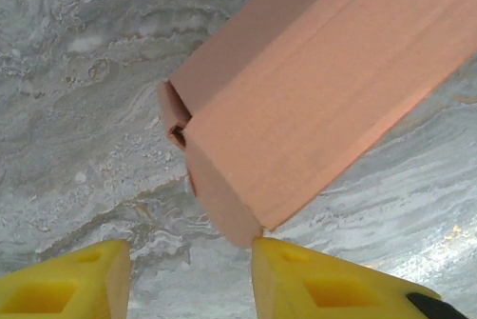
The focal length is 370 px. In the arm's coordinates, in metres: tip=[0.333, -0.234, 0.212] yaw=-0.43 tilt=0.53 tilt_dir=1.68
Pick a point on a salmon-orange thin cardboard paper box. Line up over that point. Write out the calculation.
Salmon-orange thin cardboard paper box: pixel (352, 35)
Where the gripper would land: (264, 168)
Offset right in the image ≈ 0.039 m
Offset up in the image ≈ 0.056 m
Image right, in the arm's axes = (cos(yaw), sin(yaw)) = (cos(-0.43), sin(-0.43)) = (0.909, -0.417)
Image up, in the arm's axes = (-sin(yaw), cos(yaw)) = (0.417, 0.909)
Move = offset right * image right + offset up * image up = 0.039 * (0.909, -0.417) + 0.056 * (0.417, 0.909) = (0.059, 0.035) m
Goal = tip + move = (0.333, -0.234) + (0.059, 0.035) = (0.392, -0.199) m
Length of the move = sqrt(0.059^2 + 0.035^2) = 0.069 m
Lined up to begin with (within 0.02 m)? 0.069 >= 0.02, so no
